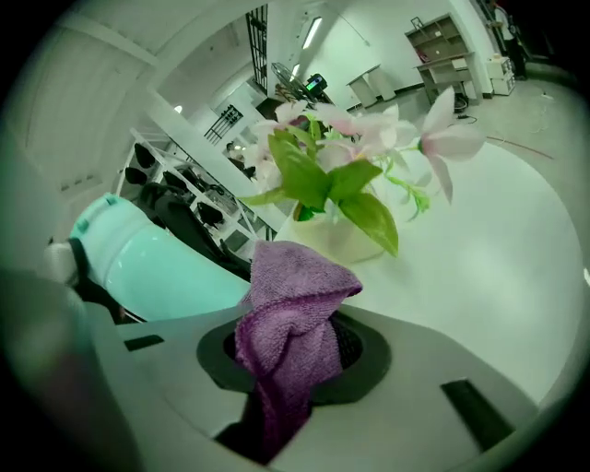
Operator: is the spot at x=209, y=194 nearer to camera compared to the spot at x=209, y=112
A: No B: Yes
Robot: B
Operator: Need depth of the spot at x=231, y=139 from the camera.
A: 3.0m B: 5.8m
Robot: B
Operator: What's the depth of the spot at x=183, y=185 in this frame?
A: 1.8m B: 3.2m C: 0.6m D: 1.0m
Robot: D
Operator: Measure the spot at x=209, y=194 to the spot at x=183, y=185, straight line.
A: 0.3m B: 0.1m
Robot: A
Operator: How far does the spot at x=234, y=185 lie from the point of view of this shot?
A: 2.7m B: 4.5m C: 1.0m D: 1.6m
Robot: D
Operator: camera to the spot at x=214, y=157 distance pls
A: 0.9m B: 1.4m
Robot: B
